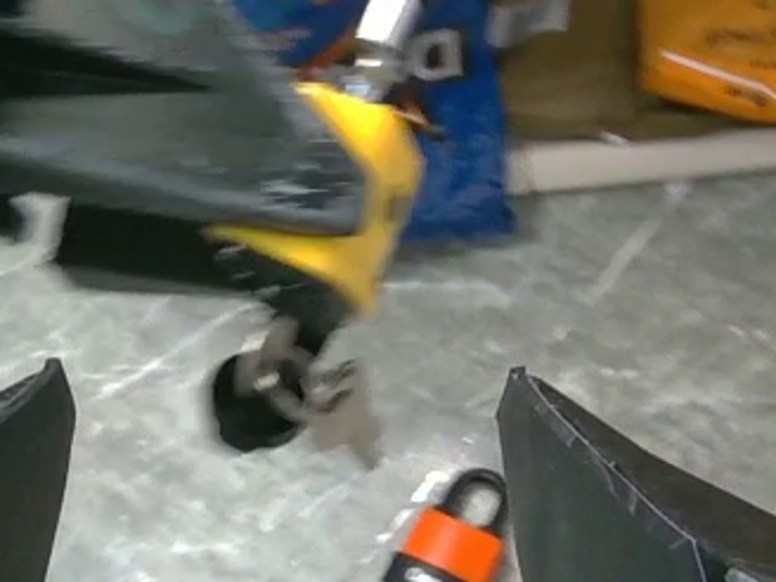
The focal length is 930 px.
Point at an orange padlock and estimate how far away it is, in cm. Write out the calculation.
Pixel: (443, 568)
Opposite edges: (418, 519), (500, 560)
Span in pixels = sqrt((500 - 418)**2 + (560 - 519)**2) = 92 px
Real span ~ 4.2 cm
Depth = focal length * real span / span in pixels = 930 * 4.2 / 92 = 42.5 cm
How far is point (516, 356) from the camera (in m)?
0.49
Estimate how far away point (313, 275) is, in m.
0.17
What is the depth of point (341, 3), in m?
0.57
